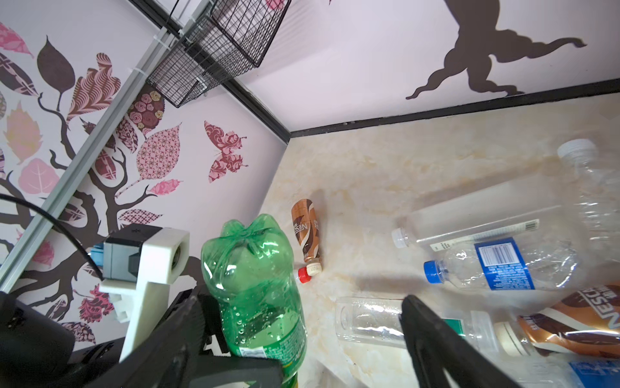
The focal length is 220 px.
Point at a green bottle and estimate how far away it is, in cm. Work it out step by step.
Pixel: (248, 256)
Opposite edges: (220, 309), (298, 293)
Span in pixels = √((298 - 220)² + (309 - 293)²) = 80 px
True span ≈ 5.6 cm
Distance from the camera = focal length × true span / span in pixels = 220 × 5.6 / 80 = 15.4 cm
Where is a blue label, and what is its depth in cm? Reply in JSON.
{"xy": [502, 263], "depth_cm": 26.3}
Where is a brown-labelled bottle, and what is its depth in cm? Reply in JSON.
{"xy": [302, 212], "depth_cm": 51.3}
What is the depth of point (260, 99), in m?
0.74
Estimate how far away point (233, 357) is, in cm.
15.1
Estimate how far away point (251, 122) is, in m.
0.76
